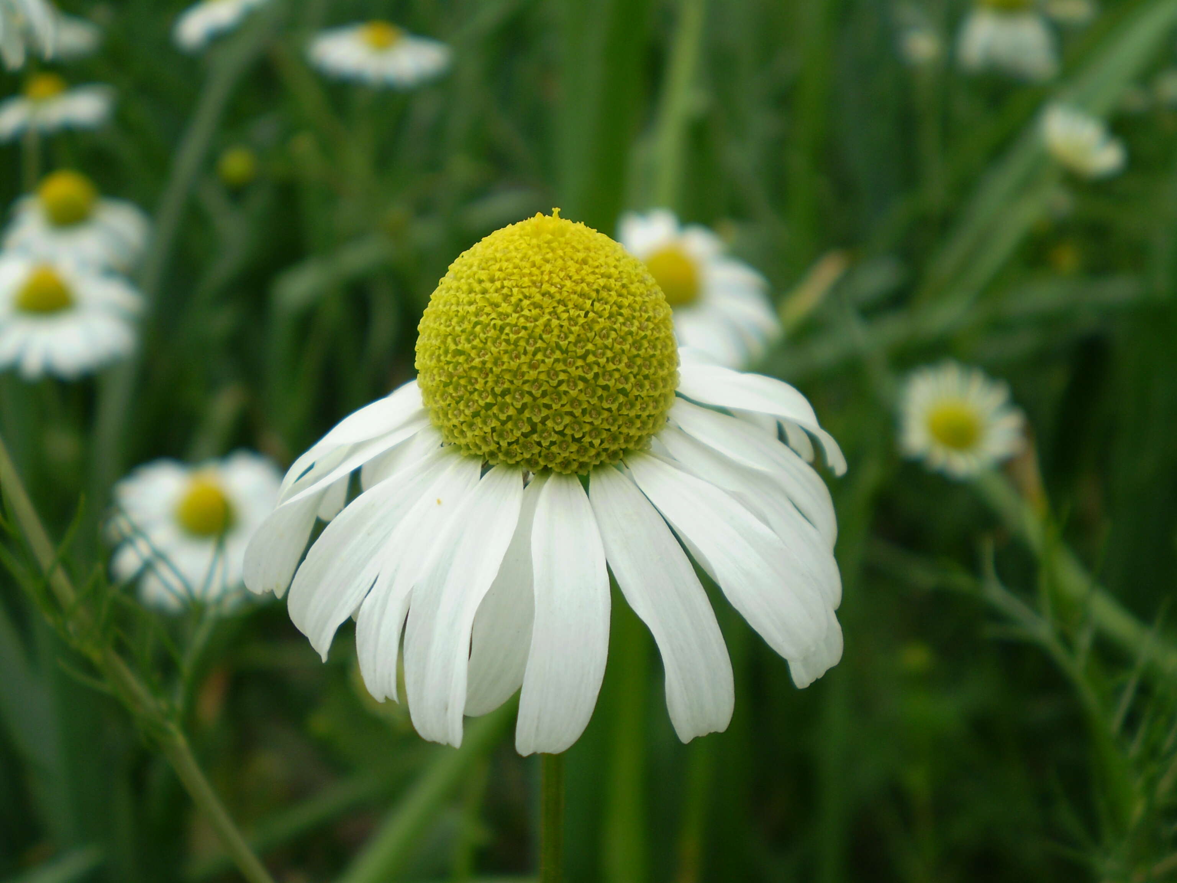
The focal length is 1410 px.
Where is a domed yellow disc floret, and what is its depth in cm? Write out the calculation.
Location: (546, 348)
Opposite edges: (419, 327), (676, 370)
Span in the image = √((676 - 419)² + (370 - 327)²) = 261 px
True span ≈ 1.0 cm
Depth = focal length · true span / span in the image = 1410 · 1.0 / 261 = 5.4 cm
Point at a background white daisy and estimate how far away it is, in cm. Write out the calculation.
Location: (190, 526)
Opposite edges: (120, 579), (271, 460)
Span in the image = √((271 - 120)² + (579 - 460)²) = 192 px
True span ≈ 1.7 cm
Depth = focal length · true span / span in the image = 1410 · 1.7 / 192 = 12.5 cm
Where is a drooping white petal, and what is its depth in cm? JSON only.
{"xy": [565, 621], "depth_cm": 4.8}
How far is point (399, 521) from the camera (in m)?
0.052
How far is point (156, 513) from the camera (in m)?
0.127
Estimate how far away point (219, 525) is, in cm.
12.3
